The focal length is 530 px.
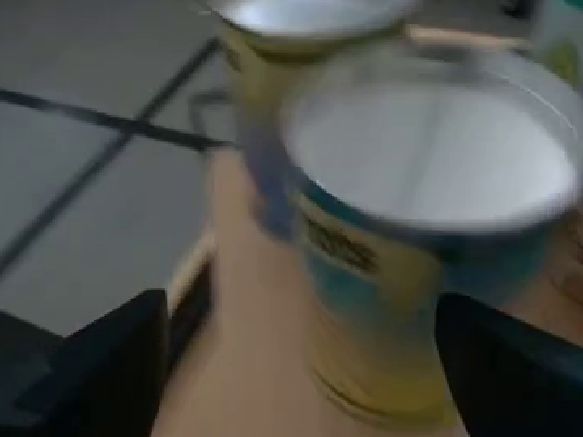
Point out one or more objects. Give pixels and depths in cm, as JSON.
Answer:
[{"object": "upright yellow-blue can", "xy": [425, 241], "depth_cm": 10.8}]

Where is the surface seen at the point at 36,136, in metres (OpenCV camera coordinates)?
(-0.992, -0.317, 1.990)

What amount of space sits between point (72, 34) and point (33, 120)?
0.69m

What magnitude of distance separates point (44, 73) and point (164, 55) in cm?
54.4

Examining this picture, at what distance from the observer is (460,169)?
0.385ft

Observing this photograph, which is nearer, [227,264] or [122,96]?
[227,264]

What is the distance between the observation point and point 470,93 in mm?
137

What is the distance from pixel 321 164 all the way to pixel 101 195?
1.75 m

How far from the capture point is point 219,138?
1.89 meters

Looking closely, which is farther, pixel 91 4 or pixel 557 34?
pixel 91 4

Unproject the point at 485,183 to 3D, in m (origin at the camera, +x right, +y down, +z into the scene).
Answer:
(0.041, -0.007, 0.114)

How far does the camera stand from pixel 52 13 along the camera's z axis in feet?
8.85

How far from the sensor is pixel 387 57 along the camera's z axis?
0.15 meters

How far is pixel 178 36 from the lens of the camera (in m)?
2.46

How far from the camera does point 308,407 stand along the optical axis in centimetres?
17.8

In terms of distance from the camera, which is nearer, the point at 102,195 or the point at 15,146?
the point at 102,195

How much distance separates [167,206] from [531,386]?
166.5cm

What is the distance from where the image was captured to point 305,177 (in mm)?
121
